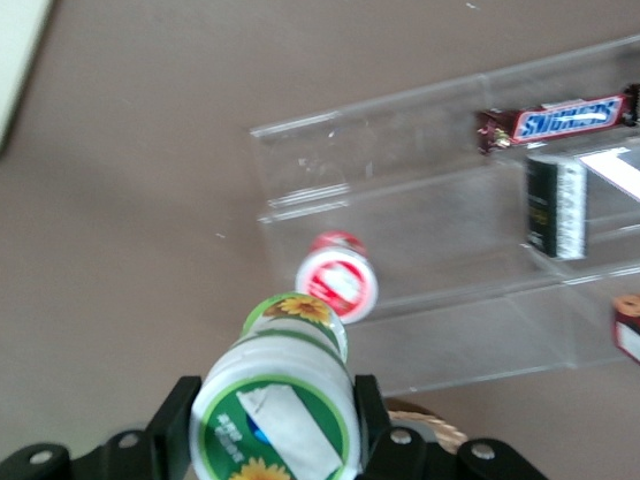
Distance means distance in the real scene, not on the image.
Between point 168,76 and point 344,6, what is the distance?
19.6 centimetres

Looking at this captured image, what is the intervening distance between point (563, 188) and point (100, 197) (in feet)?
1.507

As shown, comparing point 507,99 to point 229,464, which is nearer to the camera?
point 229,464

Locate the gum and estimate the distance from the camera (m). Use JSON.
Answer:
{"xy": [276, 426], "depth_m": 0.130}

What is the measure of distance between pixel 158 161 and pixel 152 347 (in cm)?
22.4

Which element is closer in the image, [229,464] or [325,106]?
[229,464]

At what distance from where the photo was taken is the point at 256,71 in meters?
0.457

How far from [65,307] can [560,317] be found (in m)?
0.528

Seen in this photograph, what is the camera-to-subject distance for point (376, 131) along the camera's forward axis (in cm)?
46.4

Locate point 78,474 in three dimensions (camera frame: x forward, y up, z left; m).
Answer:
(0.101, -0.055, 0.056)

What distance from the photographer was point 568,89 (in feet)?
1.462

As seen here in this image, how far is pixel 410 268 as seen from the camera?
419 mm

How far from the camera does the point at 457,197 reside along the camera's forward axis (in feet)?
1.306

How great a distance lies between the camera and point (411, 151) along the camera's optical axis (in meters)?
0.467

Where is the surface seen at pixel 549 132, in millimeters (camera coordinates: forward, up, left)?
(411, 99, -211)

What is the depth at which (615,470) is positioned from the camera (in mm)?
536

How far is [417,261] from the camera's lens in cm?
41.7

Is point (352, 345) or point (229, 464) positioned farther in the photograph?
point (352, 345)
